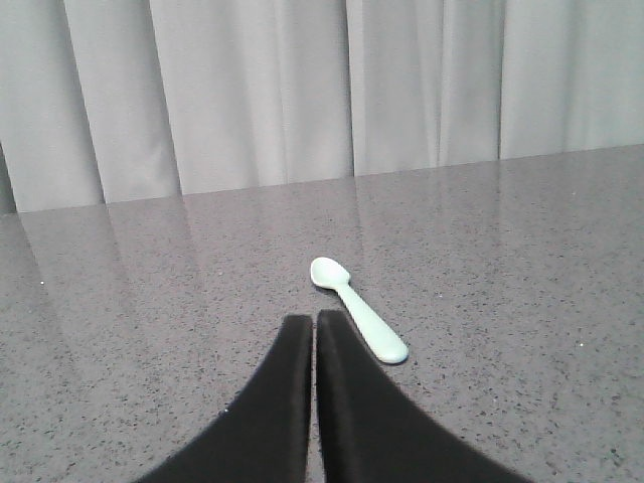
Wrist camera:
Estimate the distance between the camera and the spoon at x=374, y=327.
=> It's about 35.2 cm away.
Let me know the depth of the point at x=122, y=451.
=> Looks like 27.8 cm.
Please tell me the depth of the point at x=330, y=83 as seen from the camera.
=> Roughly 74.5 cm from the viewpoint.
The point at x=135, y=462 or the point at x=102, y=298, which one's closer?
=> the point at x=135, y=462
